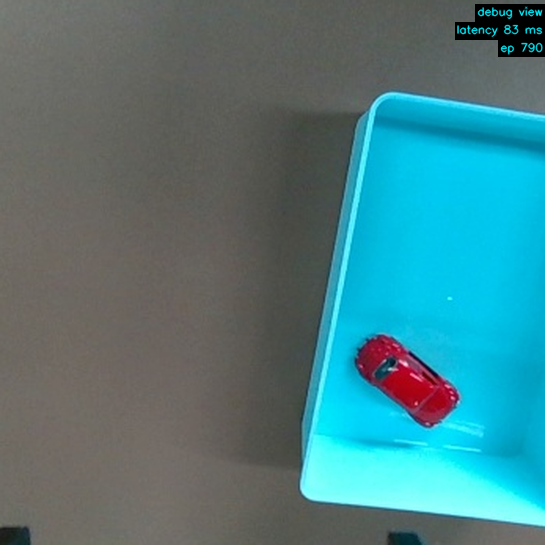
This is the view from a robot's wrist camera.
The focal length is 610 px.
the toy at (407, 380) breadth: 35 millimeters.
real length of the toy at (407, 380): 81 millimeters.
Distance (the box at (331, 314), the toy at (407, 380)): 89 millimeters.
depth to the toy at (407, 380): 449 millimeters.
